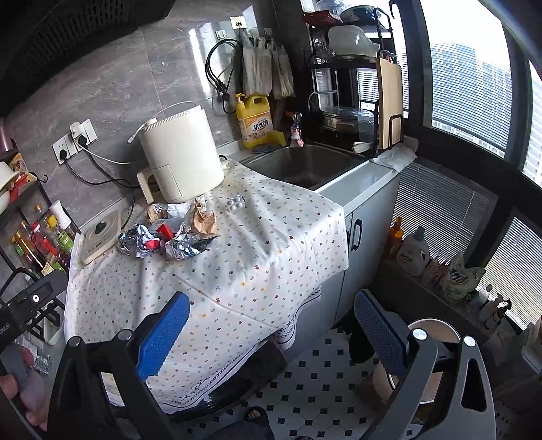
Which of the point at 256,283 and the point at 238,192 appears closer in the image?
the point at 256,283

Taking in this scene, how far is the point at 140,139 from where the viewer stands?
452 millimetres

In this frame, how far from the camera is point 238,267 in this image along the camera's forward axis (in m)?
0.362

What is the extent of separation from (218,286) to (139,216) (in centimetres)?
43.2

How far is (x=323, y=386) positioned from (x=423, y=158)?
1175 mm

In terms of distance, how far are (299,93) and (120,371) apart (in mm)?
960

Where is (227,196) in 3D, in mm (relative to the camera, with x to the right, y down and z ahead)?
(-120, -99, 557)

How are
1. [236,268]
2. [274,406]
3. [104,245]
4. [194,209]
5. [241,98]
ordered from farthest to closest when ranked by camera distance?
[274,406] > [241,98] > [104,245] > [194,209] > [236,268]

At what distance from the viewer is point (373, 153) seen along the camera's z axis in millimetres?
586

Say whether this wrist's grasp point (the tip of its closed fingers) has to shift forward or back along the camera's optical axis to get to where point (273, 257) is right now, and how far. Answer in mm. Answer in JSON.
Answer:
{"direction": "forward", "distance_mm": 242}

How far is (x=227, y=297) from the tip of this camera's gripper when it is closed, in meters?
0.231

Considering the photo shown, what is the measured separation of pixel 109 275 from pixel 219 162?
1.475 feet

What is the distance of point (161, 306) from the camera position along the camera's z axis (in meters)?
0.324

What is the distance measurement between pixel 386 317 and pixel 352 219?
0.490m

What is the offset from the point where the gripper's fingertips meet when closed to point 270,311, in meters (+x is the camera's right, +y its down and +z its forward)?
(-0.002, 0.128, 0.280)

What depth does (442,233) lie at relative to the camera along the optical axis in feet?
2.287

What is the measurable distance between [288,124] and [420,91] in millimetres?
585

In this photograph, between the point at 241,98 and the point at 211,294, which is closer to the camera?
the point at 211,294

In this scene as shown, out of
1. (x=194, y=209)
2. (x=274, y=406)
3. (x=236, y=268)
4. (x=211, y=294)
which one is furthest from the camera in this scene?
(x=274, y=406)

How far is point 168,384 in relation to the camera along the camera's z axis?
0.318m

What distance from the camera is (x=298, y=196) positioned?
18.96 inches

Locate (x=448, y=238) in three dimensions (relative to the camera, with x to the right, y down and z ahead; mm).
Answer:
(790, 26, 676)

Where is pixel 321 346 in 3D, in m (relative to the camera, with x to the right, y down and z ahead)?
(0.290, 0.648, 1.031)

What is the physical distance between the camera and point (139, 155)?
1.999 feet

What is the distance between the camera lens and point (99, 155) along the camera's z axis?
1.661 feet

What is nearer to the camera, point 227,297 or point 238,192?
point 227,297

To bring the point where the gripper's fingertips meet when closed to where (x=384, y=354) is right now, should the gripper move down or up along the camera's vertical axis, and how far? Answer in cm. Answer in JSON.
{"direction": "down", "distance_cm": 1.8}
